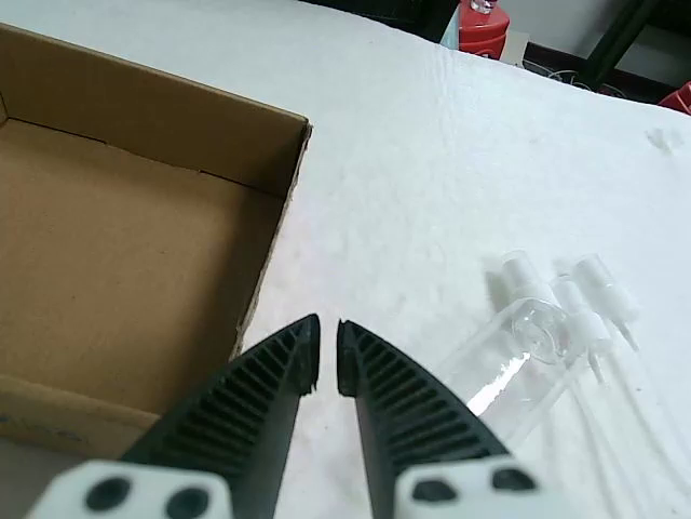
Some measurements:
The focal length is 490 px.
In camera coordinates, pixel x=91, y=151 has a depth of 254 mm.
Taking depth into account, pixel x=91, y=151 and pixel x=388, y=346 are 210 mm apart.
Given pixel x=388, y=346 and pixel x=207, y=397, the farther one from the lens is pixel x=388, y=346.
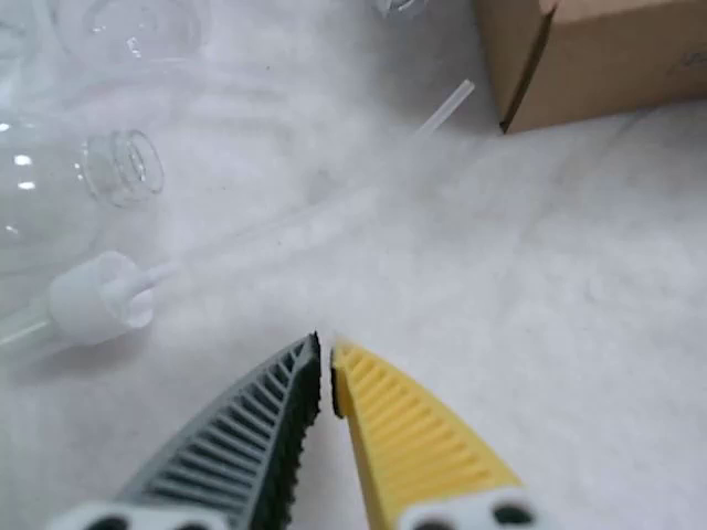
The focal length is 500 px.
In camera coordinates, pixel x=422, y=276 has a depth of 164 mm.
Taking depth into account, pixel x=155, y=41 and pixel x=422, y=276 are 133 mm apart.
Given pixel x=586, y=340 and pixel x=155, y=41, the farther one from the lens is pixel x=155, y=41.
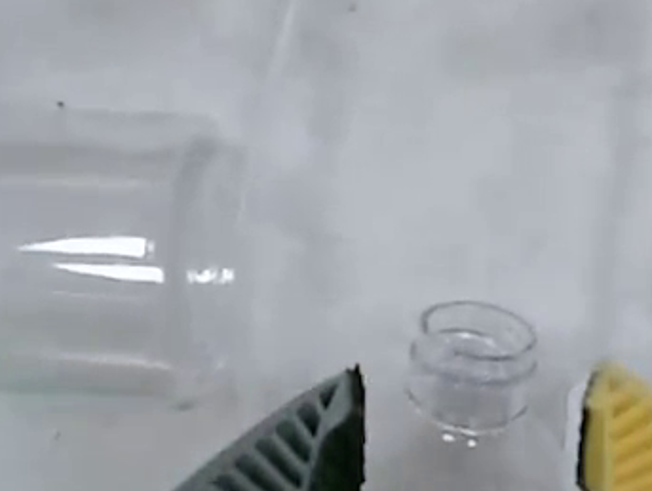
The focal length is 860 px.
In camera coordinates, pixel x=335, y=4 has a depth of 141 mm.
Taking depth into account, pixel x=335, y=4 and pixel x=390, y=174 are 29 mm apart.
